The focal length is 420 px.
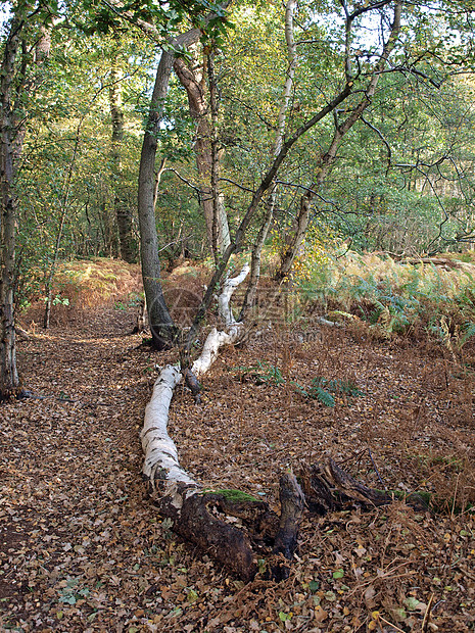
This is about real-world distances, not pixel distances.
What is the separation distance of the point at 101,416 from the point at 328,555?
3313 millimetres

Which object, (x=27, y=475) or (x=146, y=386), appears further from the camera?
(x=146, y=386)

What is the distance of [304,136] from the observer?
6.63 metres

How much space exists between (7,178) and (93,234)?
18.8 m

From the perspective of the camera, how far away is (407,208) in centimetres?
1047

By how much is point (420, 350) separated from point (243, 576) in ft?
16.4

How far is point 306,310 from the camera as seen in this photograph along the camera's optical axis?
8.52m

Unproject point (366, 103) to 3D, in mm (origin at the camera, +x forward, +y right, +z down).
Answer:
(6355, 1947, -3222)

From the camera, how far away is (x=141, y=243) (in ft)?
24.1

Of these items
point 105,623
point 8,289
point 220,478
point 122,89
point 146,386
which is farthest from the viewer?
point 122,89

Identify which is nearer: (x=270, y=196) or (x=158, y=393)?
(x=158, y=393)

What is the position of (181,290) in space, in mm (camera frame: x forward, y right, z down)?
(10430, -1395, -647)

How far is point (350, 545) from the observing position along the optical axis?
2541 mm

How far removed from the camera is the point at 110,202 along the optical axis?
14609 millimetres

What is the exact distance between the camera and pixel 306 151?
6730 millimetres

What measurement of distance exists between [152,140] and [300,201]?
273cm

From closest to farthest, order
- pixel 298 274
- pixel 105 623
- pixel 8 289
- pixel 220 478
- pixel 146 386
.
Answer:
1. pixel 105 623
2. pixel 220 478
3. pixel 8 289
4. pixel 146 386
5. pixel 298 274

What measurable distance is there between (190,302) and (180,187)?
5.98 m

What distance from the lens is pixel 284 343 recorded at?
7.00m

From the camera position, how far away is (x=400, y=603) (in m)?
2.10

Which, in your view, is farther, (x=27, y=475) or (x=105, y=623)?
(x=27, y=475)

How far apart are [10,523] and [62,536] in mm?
430

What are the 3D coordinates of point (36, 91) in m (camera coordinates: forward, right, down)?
(5.41, -2.59, -2.90)
